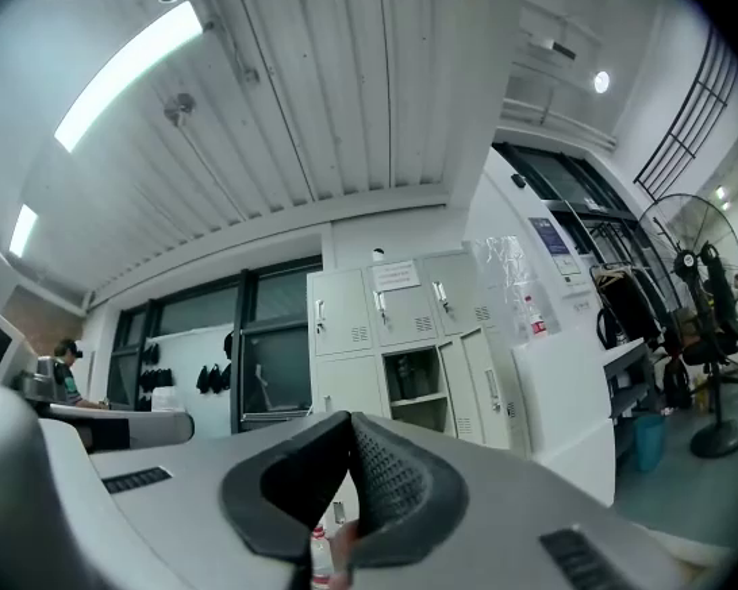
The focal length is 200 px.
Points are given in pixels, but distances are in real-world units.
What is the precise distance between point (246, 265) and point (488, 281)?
2.287 m

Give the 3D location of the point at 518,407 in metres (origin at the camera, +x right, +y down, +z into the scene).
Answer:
(0.673, 0.480, 0.730)

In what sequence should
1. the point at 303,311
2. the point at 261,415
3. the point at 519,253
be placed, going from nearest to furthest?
the point at 519,253
the point at 261,415
the point at 303,311

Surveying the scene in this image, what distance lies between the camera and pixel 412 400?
0.832 meters

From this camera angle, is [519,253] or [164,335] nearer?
[519,253]

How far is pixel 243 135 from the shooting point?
3.986 ft

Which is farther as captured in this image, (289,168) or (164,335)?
(164,335)

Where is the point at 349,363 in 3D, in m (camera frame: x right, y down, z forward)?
(-0.085, 0.307, 0.875)

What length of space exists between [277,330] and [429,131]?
2231 mm

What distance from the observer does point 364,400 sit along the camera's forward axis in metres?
0.799

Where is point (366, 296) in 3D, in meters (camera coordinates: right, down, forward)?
(-0.009, 0.006, 1.023)

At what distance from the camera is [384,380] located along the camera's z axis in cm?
83.4

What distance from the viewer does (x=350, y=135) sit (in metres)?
1.453

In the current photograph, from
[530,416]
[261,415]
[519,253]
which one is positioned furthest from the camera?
[261,415]

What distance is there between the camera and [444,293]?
99.9 centimetres

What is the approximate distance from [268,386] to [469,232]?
7.615ft

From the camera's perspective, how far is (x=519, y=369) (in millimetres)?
813

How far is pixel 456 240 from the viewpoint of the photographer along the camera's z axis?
5.800ft

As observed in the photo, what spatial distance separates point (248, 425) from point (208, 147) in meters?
2.379

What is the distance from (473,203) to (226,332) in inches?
117.27

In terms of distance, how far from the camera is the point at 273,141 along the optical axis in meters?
1.331

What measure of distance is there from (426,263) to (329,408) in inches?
33.98

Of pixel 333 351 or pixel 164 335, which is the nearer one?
pixel 333 351
